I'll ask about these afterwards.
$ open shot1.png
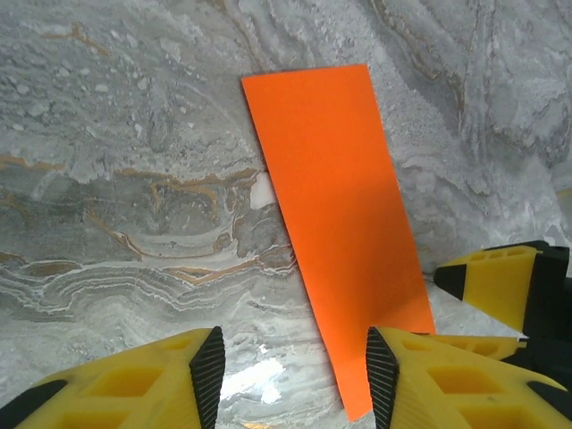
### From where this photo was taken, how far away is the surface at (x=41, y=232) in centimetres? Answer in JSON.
{"result_cm": 12.1}

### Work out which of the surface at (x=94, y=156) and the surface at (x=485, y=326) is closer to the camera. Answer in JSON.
{"result": "surface at (x=94, y=156)"}

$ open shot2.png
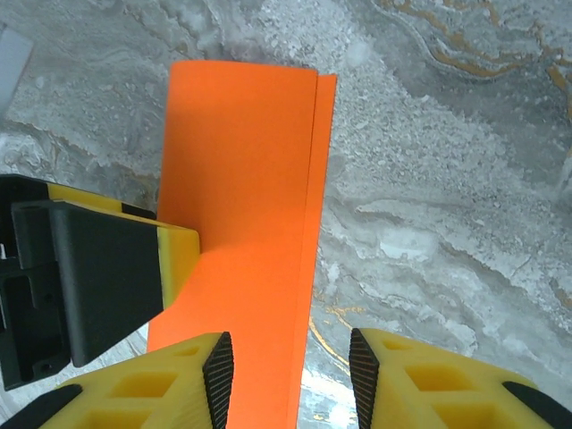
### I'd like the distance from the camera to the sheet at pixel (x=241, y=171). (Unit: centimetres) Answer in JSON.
{"result_cm": 18.4}

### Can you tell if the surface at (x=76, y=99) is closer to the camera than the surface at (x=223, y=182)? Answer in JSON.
{"result": false}

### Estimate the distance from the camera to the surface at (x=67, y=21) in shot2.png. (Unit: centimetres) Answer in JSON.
{"result_cm": 26.6}

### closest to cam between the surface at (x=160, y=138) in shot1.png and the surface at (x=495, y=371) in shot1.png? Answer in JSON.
{"result": "surface at (x=495, y=371) in shot1.png"}

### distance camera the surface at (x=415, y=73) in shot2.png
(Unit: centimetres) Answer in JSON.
{"result_cm": 15.5}

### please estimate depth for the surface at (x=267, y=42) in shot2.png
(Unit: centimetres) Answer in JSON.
{"result_cm": 18.8}

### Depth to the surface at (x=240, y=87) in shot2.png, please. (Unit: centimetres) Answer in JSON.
{"result_cm": 18.3}

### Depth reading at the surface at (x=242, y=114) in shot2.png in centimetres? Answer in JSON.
{"result_cm": 18.3}

